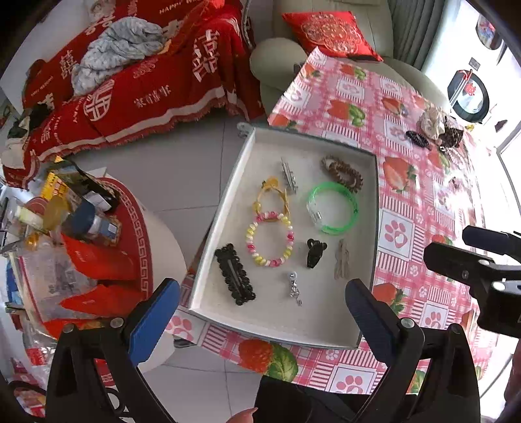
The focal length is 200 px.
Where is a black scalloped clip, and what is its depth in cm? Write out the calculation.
Position in the image: (236, 278)
Edges: (222, 247), (246, 301)
Size in the image = sqrt((246 - 222)^2 + (301 - 247)^2) = 59 px
Real size: about 7.7 cm
Distance = focal length * real size / size in the image = 200 * 7.7 / 59 = 26.1 cm
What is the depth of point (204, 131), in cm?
103.3
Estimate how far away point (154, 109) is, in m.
0.83
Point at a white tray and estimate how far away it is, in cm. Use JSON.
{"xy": [324, 323], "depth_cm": 22.7}
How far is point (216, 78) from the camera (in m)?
0.73
